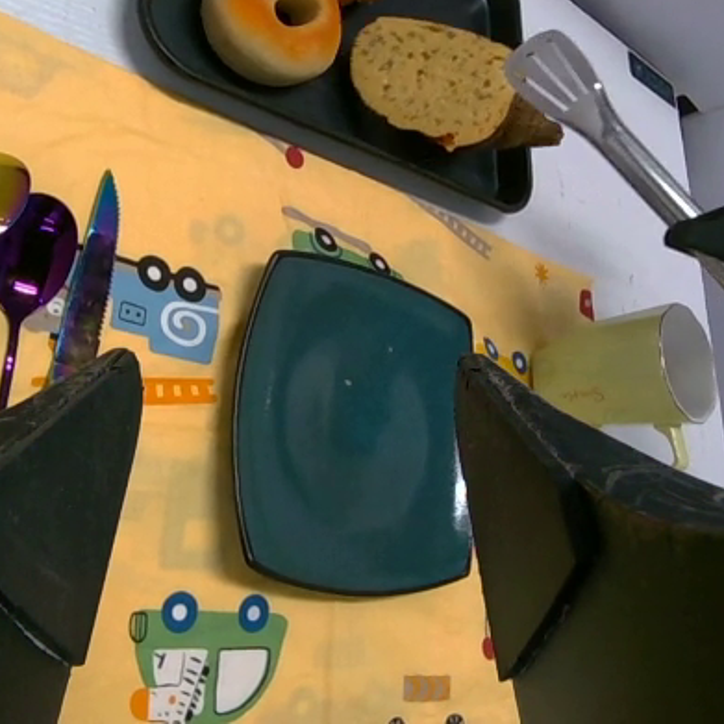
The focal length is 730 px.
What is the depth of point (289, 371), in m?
0.396
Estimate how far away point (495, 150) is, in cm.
60.0
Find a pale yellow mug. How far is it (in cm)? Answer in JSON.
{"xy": [632, 373], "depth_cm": 49.0}
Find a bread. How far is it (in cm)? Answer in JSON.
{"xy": [437, 78], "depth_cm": 49.1}
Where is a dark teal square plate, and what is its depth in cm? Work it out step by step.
Pixel: (345, 447)
Edge pixels: (351, 263), (351, 595)
Size in the image = 595 − 263 = 332 px
Physical size ≈ 18.5 cm
Distance from the camera = focal length × physical size ÷ size in the image = 730 × 18.5 ÷ 332 = 40.7 cm
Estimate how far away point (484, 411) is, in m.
0.121
